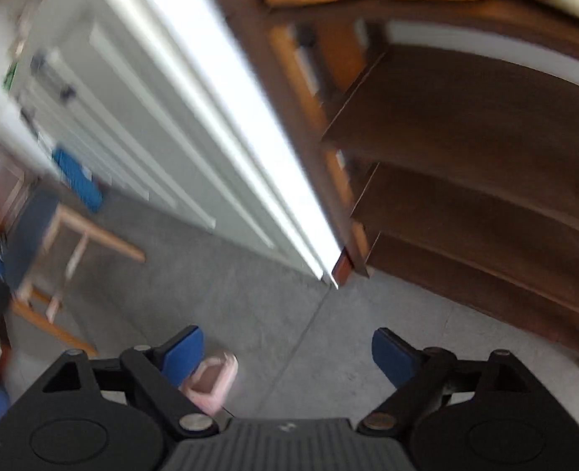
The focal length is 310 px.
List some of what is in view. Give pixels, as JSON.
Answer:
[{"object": "blue seat", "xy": [31, 234]}]

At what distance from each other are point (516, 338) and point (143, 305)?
110.2 centimetres

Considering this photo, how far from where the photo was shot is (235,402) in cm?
69.7

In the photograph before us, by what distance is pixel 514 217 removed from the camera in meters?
0.416

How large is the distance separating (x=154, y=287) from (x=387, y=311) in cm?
74.7

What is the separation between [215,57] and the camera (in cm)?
31.5

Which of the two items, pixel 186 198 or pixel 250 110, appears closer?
pixel 250 110

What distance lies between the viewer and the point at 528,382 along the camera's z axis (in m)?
0.062

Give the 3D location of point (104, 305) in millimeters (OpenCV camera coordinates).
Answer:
(-718, 258, 1041)

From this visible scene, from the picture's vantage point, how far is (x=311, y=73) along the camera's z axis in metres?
0.387

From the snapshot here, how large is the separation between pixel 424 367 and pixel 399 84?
1.426 ft

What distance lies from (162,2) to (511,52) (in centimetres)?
50.7

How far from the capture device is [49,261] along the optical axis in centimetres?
141.6

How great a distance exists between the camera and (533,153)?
26.8cm

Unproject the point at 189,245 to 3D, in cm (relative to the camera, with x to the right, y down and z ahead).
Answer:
(-33.5, 3.0, 101.9)

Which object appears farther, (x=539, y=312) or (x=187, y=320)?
(x=187, y=320)

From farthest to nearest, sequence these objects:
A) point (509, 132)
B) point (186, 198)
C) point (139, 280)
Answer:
point (139, 280)
point (186, 198)
point (509, 132)

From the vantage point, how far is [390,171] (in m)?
0.544
